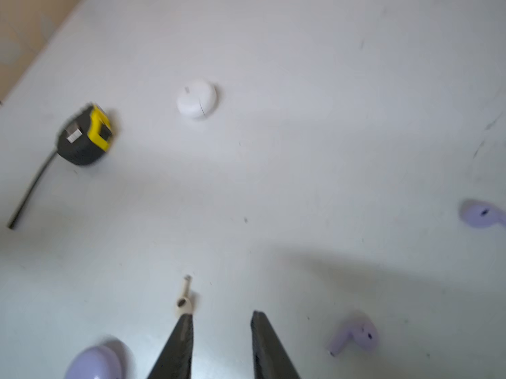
In image coordinates, is the cream earbud @ column 184, row 302 located right or left of the lavender earbud @ column 356, row 335?

Left.

Can you tell me whether moving the gripper 2 cm forward would leave its fingertips short of the lavender earbud @ column 356, row 335?

Yep.

For the gripper to back away from the lavender earbud @ column 356, row 335, is the correct image-space direction up or down?

Up.

In the direction the gripper is pointing, would moving 3 cm leave the fingertips short of the cream earbud @ column 184, row 302?

Yep.

